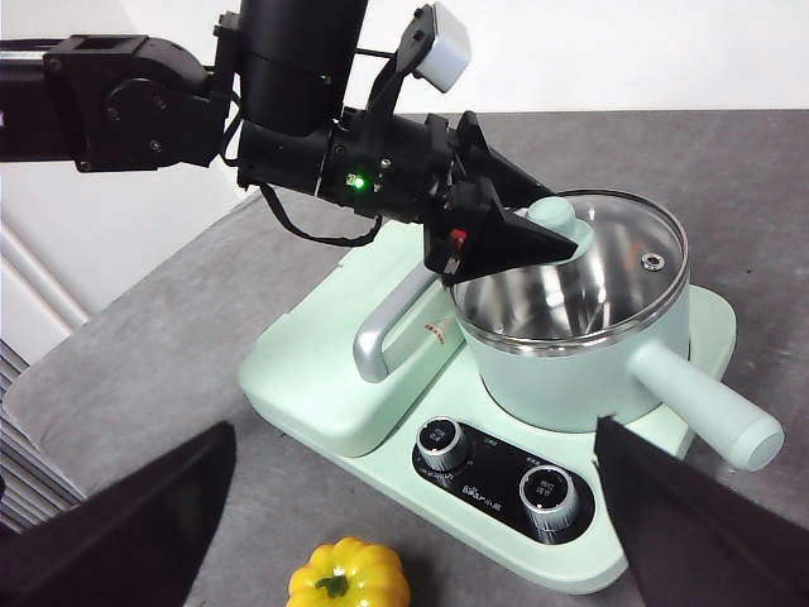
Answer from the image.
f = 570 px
### Does the ray from the fingers go within 48 mm of the lid seen at (507, 321)?
No

### would 100 mm of forward travel leave the gripper short of the lid seen at (507, 321)
Yes

